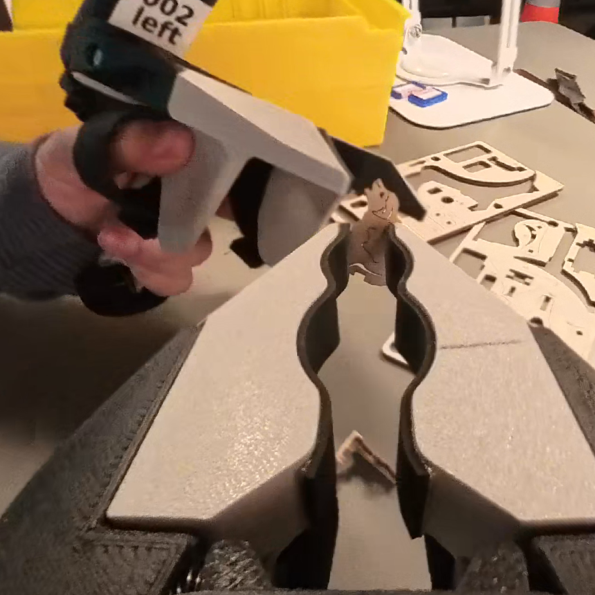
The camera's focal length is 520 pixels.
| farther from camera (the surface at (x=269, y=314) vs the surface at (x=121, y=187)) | the surface at (x=121, y=187) |
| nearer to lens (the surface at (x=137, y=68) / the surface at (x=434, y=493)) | the surface at (x=434, y=493) |
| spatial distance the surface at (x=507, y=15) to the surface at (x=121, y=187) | 39.9cm |
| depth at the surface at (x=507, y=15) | 43.0cm |
